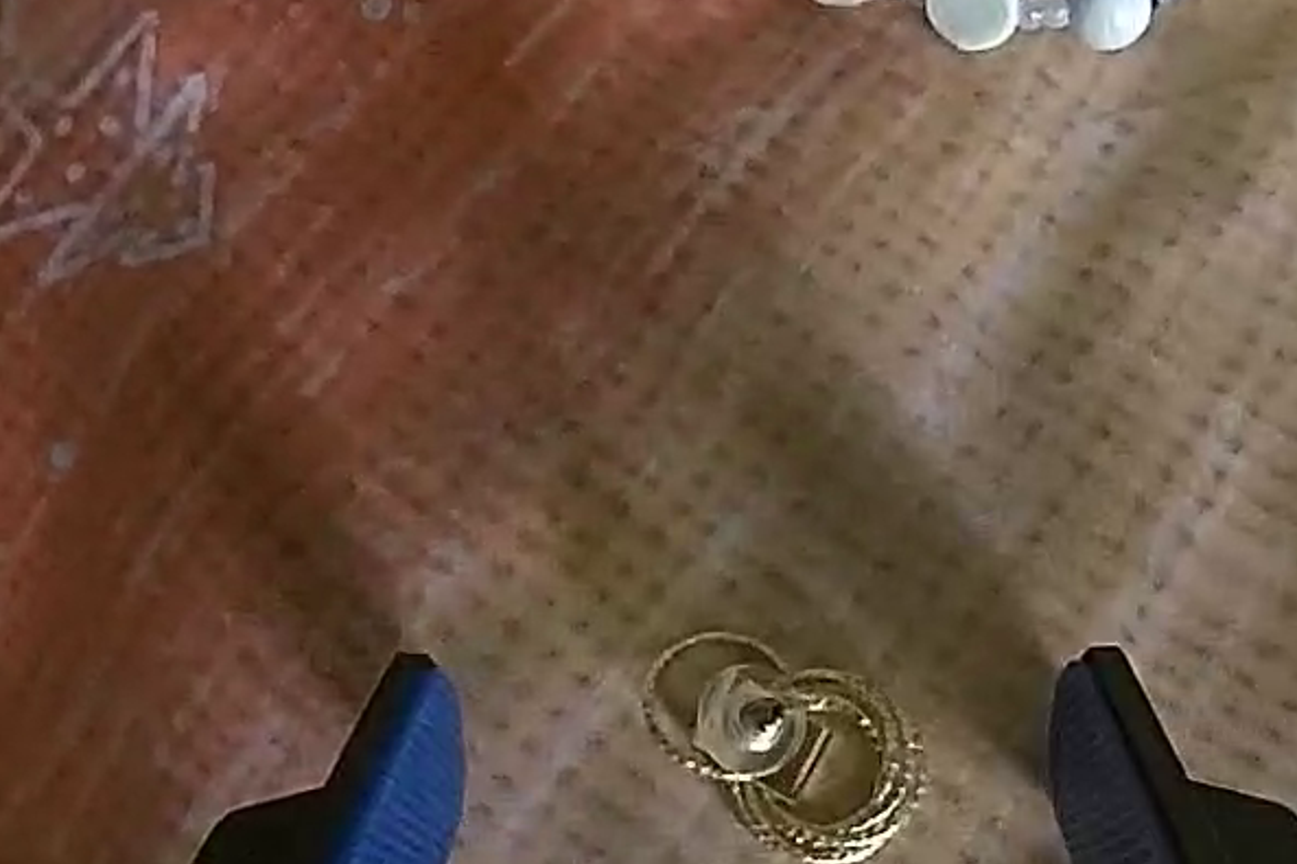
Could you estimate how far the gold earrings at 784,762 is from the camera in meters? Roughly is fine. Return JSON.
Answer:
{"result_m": 0.12}
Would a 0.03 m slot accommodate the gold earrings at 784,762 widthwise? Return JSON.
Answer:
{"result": true}
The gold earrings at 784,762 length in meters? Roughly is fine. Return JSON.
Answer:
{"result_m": 0.03}
